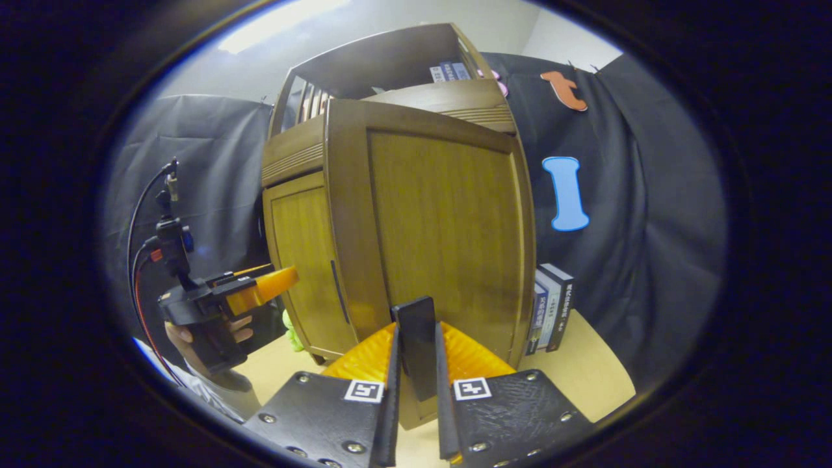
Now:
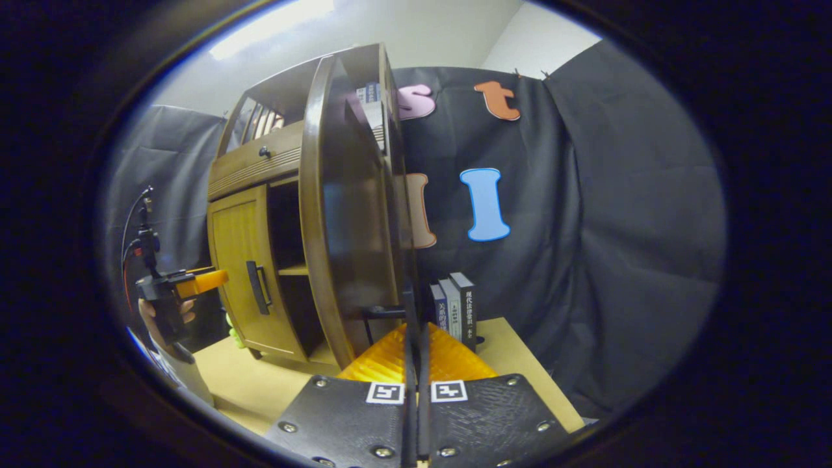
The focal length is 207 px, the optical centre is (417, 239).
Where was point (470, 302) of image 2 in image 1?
[569, 295]
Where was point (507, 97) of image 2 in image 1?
[571, 88]
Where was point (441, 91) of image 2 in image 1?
[510, 77]
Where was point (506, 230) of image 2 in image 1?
[585, 220]
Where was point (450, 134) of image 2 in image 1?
[528, 120]
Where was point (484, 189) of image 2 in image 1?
[565, 178]
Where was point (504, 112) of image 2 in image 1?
[573, 102]
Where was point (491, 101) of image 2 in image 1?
[559, 91]
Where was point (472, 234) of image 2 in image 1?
[555, 223]
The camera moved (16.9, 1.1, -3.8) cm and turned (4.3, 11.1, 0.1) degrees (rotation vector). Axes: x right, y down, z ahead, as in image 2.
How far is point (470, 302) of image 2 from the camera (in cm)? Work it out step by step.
In image 1: (569, 295)
Lens distortion: too large to triangulate
Estimated depth ≈ 50.7 cm
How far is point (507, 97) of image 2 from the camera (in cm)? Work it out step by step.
In image 1: (571, 88)
Lens distortion: too large to triangulate
Estimated depth ≈ 70.9 cm
